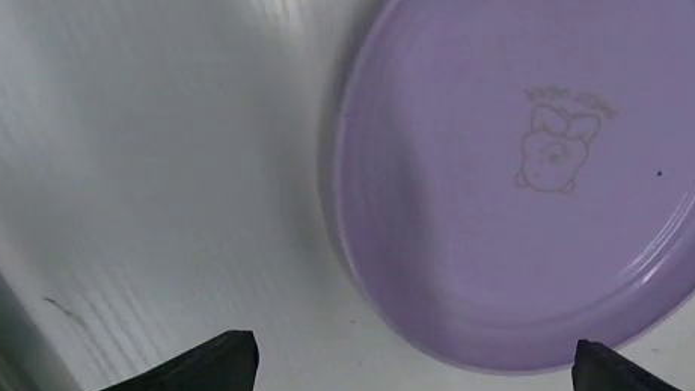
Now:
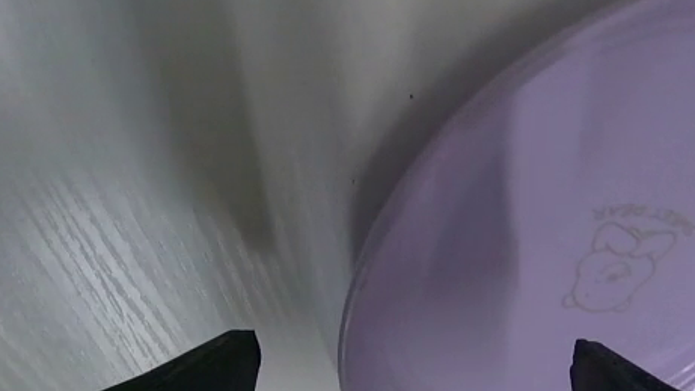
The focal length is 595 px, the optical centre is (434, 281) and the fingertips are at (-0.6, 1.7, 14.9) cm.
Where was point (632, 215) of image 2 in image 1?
[558, 97]
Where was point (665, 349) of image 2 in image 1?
[614, 235]
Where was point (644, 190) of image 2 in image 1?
[564, 75]
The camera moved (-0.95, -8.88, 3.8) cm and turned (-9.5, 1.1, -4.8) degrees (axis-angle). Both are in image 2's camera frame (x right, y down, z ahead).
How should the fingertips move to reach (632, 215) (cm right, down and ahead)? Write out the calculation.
In image 1: (558, 97)
Lens distortion: small
Without the rotation = (558, 97) rotated by (9.5, -1.1, 4.8) degrees = (574, -5)
Disparity in y = -5 − 215 = -220 px
Pixels from centre = -5 − 281 = -286 px
Depth = (focal length × move down − pixels from centre × move ahead) / disparity = (595 × (-8.88) − (-286) × 3.8) / (-220) = (-5283.6 − (-1086.8)) / (-220) = -4196.8 / (-220) = 19.1 cm
Right of the camera = (x − centre x) × depth / focal length = (632 − 434) × 19.1 / 595 = 6.4 cm
Down from the camera = (y − centre y) × depth / focal length = (215 − 281) × 19.1 / 595 = -2.1 cm
From the fingertips = (right, down, depth) − fingertips = (6.4, -2.1, 19.1) − (-0.6, 1.7, 14.9) = (7.0, -3.8, 4.2) cm
Is that point where the fingertips would close? no
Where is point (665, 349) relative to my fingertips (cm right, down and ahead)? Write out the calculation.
In image 1: (614, 235)
Lens distortion: small
Without the rotation = (614, 235) rotated by (9.5, -1.1, 4.8) degrees = (613, 149)
Disparity in y = 149 − 349 = -200 px
Pixels from centre = 149 − 281 = -132 px
Depth = (focal length × move down − pixels from centre × move ahead) / disparity = (595 × (-8.88) − (-132) × 3.8) / (-200) = (-5283.6 − (-501.6)) / (-200) = -4782 / (-200) = 23.9 cm
Right of the camera = (x − centre x) × depth / focal length = (665 − 434) × 23.9 / 595 = 9.3 cm
Down from the camera = (y − centre y) × depth / focal length = (349 − 281) × 23.9 / 595 = 2.7 cm
From the fingertips = (right, down, depth) − fingertips = (9.3, 2.7, 23.9) − (-0.6, 1.7, 14.9) = (9.9, 1.0, 9.0) cm
Is that point where the fingertips would close? no
